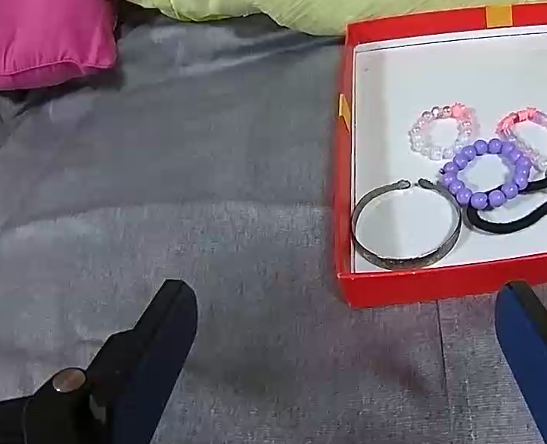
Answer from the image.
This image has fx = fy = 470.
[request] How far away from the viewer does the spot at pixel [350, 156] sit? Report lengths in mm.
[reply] Approx. 299 mm.
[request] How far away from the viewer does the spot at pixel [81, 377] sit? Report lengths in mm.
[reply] Approx. 81 mm.
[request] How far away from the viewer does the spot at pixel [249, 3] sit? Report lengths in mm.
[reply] Approx. 404 mm.
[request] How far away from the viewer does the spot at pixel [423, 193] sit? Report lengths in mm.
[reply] Approx. 267 mm.
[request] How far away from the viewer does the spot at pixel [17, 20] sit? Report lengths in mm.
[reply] Approx. 449 mm.
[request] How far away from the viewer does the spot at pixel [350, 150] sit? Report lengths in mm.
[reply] Approx. 303 mm.
